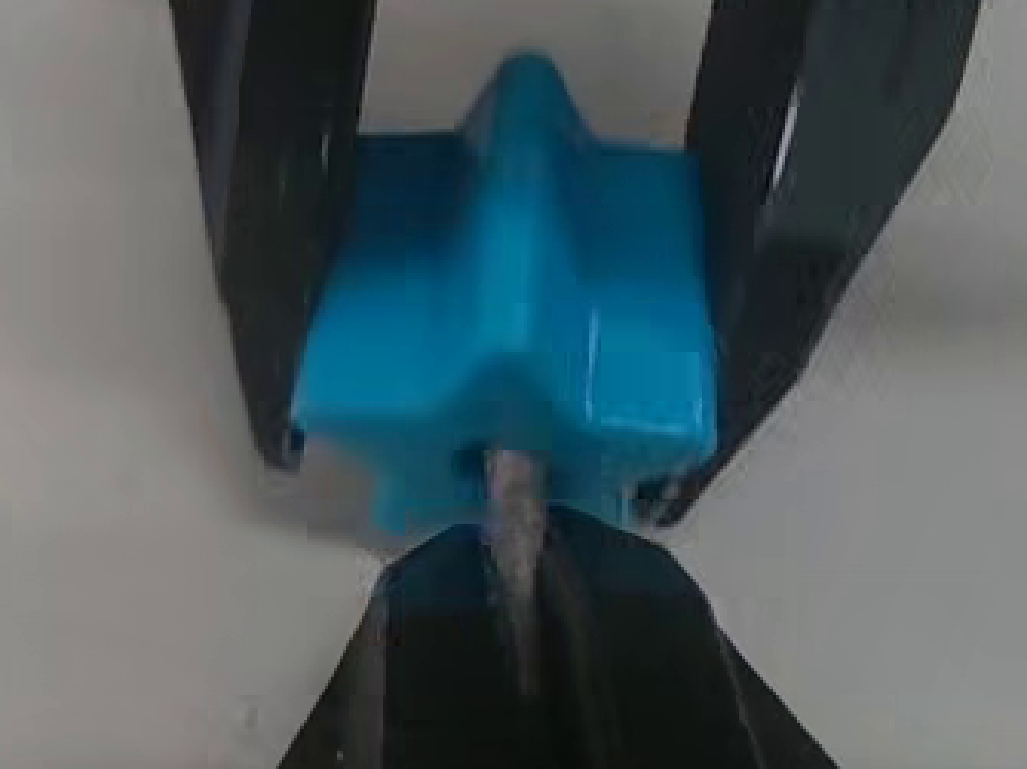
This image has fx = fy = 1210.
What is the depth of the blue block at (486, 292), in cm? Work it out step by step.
Physical span ~ 3.1 cm
Edges: (320, 301), (715, 280)
Span in pixels = sqrt((715 - 320)**2 + (301 - 280)**2) = 396 px
Depth = focal length * physical span / span in pixels = 1210 * 3.1 / 396 = 9.5 cm
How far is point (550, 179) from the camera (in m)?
0.097
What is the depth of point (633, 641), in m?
0.073
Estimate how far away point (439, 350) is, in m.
0.092
